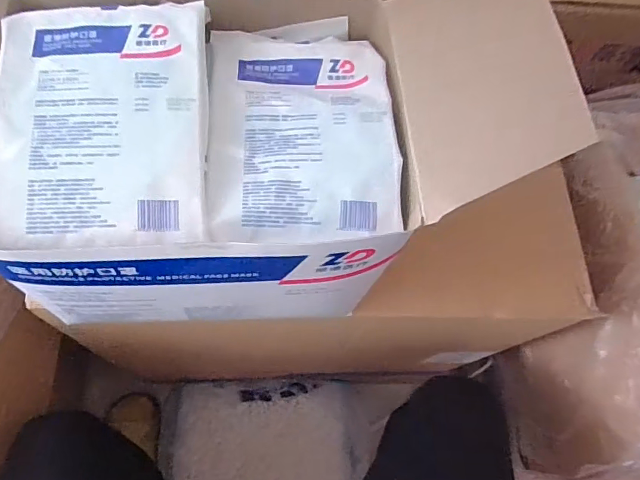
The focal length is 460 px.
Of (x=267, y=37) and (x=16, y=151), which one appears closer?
(x=16, y=151)

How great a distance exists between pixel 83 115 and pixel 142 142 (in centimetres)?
4.0

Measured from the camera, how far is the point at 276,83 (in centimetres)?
34.1

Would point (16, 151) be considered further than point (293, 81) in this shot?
No

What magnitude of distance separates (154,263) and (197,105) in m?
0.10

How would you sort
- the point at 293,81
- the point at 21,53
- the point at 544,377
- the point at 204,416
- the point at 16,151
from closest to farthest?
the point at 16,151
the point at 21,53
the point at 293,81
the point at 544,377
the point at 204,416

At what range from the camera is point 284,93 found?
332mm

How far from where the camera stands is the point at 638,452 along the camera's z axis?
0.51 m

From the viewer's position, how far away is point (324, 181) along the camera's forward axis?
30.1 centimetres

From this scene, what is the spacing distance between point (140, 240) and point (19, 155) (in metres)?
0.09

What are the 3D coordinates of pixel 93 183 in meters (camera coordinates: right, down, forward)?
(-0.134, -0.033, 0.263)

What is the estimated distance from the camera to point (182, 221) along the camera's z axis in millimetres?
271

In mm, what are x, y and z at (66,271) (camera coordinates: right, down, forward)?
(-155, 19, 266)

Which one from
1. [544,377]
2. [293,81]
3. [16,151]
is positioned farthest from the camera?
[544,377]

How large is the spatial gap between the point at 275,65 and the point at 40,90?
160mm

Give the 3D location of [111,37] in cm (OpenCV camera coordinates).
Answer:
(-13.7, -13.2, 29.8)

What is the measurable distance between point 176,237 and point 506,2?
26.5 centimetres

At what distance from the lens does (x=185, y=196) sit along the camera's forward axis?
273 mm

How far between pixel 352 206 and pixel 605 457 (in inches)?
18.47

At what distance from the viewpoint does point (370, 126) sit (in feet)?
1.05

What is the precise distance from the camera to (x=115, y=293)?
0.32m

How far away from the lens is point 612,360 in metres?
0.53

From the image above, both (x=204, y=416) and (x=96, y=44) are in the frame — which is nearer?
(x=96, y=44)
